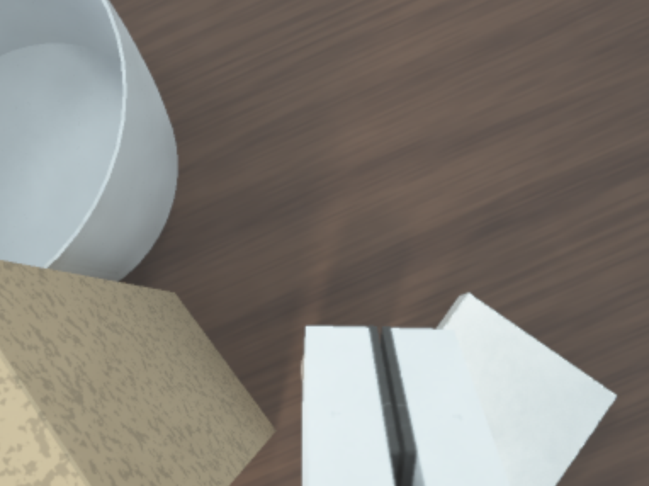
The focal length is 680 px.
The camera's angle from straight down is 8°.
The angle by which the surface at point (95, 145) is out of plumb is 90°.
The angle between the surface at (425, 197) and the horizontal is 0°.
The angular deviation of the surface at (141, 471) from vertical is 0°.
